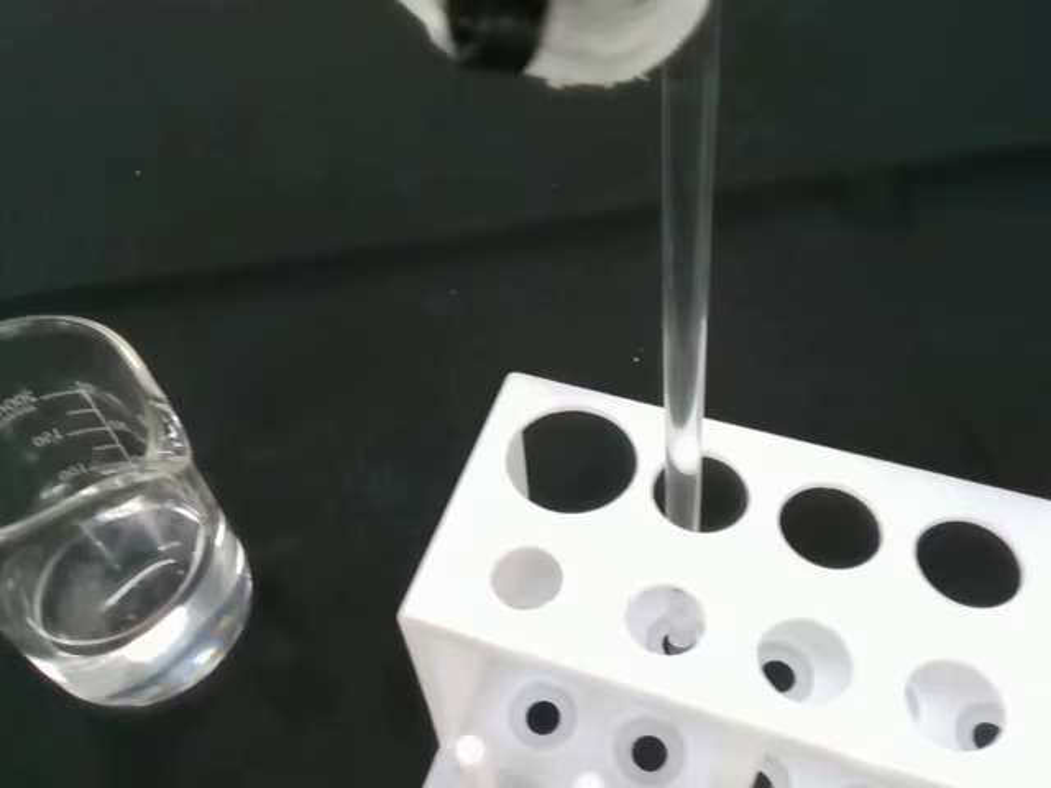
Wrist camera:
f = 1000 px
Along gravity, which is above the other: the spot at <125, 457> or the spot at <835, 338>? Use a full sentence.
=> The one that's higher is the spot at <125, 457>.
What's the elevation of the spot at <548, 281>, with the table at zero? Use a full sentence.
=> Measured up from the table, the spot at <548, 281> is at 0.0 cm.
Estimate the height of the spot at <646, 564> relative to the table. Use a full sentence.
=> Relative to the table, the height of the spot at <646, 564> is 8.6 cm.
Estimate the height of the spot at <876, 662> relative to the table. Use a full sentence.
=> Measured up from the table, the spot at <876, 662> is at 8.7 cm.
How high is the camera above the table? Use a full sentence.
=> The camera is 27.9 cm above the table.
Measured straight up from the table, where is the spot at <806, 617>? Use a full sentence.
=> Relative to the table, the height of the spot at <806, 617> is 8.7 cm.
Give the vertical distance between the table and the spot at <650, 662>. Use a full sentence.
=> Measured up from the table, the spot at <650, 662> is at 8.7 cm.
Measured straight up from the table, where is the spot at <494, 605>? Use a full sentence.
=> The spot at <494, 605> is 8.7 cm above the table.
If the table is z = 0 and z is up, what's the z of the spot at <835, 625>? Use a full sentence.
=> Measured up from the table, the spot at <835, 625> is at 8.7 cm.
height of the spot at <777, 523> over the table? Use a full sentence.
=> Measured up from the table, the spot at <777, 523> is at 8.6 cm.
